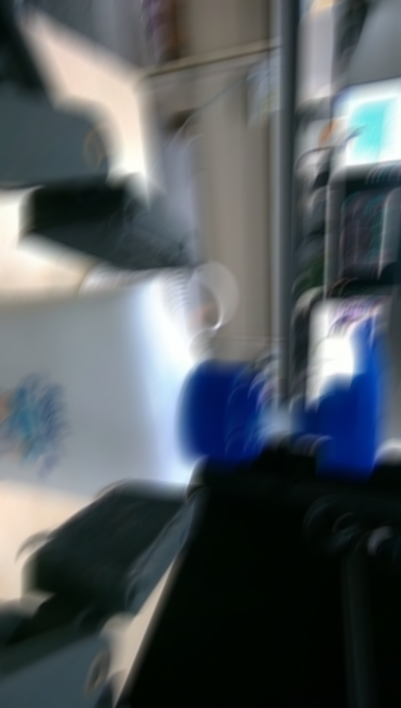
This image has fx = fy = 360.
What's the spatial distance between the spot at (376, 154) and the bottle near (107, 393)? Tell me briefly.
4.26 metres
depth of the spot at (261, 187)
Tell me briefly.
1.53 metres.
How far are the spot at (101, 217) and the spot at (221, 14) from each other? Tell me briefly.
Straight line: 1.77 metres.
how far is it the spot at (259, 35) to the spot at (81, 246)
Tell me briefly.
Just about 1.70 metres.
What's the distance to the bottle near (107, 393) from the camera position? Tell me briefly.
The camera is 0.13 metres from the bottle near (107, 393).
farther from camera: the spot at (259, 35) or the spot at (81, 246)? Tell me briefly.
The spot at (259, 35) is the farther one.
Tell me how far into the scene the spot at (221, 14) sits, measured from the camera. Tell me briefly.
The camera is 1.33 metres from the spot at (221, 14).
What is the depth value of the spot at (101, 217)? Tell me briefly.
Around 0.07 metres.
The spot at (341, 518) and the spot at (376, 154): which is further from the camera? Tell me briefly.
My answer is the spot at (376, 154).
